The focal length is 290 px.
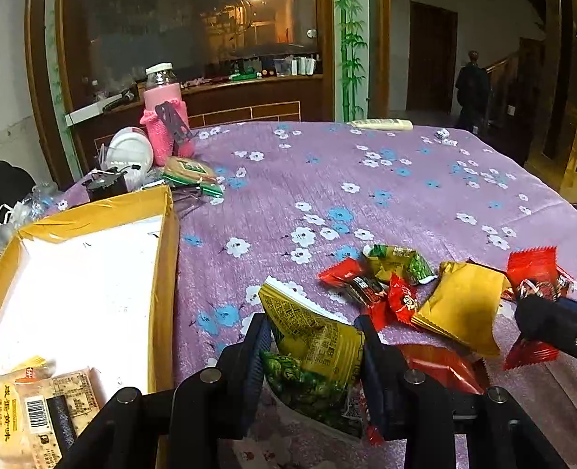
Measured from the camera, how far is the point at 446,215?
300mm

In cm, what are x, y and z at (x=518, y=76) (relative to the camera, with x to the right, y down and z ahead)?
(246.2, -179.6, 199.7)

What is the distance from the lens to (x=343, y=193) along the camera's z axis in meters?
0.35

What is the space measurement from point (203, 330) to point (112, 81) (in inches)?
60.49

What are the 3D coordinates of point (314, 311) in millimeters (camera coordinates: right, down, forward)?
(10, 29, 105)

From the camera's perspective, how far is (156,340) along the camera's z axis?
0.14 m

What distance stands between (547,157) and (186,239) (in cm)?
230.7

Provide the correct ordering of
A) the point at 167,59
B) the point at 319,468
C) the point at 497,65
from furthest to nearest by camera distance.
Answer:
the point at 497,65 → the point at 167,59 → the point at 319,468

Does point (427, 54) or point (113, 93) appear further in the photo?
point (427, 54)

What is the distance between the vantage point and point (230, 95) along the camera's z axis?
1.07 m

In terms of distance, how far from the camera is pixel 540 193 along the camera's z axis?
330 mm

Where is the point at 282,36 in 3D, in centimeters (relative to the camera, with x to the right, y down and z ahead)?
(-4.5, -91.2, 108.8)

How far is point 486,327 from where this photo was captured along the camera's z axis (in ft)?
0.48

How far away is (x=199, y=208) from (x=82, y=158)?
4.296 ft

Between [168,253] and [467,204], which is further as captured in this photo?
[467,204]

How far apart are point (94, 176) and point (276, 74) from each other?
1.00 metres

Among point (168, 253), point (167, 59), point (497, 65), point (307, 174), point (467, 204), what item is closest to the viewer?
point (168, 253)

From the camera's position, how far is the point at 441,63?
3627 millimetres

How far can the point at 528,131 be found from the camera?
1892 millimetres

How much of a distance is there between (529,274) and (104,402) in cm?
26.1

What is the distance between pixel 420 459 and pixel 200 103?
1.26 m

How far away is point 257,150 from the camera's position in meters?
0.48

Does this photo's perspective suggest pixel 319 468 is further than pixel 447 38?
No
